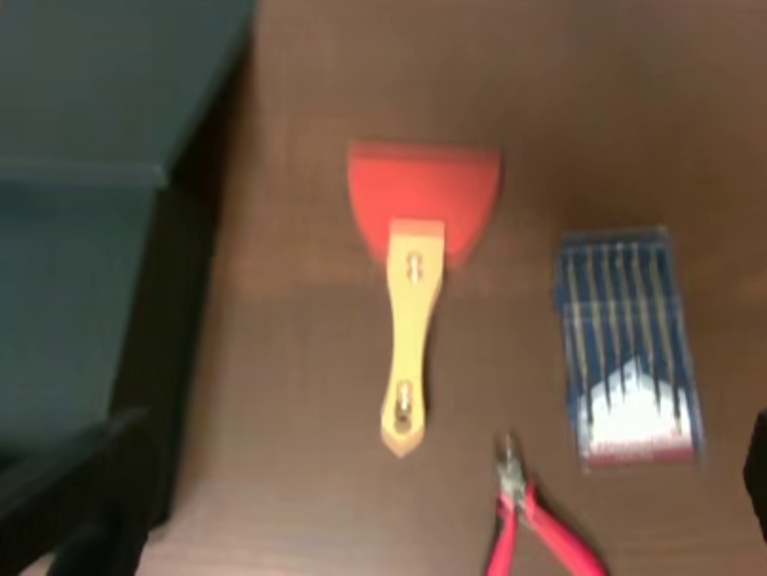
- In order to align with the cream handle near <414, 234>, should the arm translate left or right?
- left
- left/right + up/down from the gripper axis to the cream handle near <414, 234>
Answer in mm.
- left 24mm / down 89mm
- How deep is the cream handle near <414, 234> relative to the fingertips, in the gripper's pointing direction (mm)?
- 274mm
